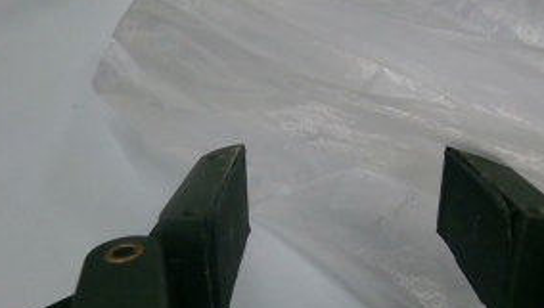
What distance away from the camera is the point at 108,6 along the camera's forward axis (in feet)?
0.916

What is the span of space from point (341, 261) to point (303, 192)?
0.100 feet

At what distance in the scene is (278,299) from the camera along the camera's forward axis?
0.137 m

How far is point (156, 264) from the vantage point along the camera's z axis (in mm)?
67

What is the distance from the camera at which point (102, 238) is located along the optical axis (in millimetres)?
174

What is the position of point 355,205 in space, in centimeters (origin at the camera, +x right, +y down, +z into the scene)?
(3.0, 1.8, 14.4)

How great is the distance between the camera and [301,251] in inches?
5.68

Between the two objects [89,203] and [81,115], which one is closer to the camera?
[89,203]

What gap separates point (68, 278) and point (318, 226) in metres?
0.099

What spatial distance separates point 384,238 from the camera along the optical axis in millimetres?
134

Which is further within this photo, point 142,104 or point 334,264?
point 142,104

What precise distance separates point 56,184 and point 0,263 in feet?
0.124

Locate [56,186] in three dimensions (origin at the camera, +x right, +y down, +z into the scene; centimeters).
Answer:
(-9.6, 1.5, 19.9)

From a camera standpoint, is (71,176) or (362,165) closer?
(362,165)

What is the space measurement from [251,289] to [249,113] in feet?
0.251

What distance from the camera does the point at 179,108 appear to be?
20.1 cm

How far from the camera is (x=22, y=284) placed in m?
0.172
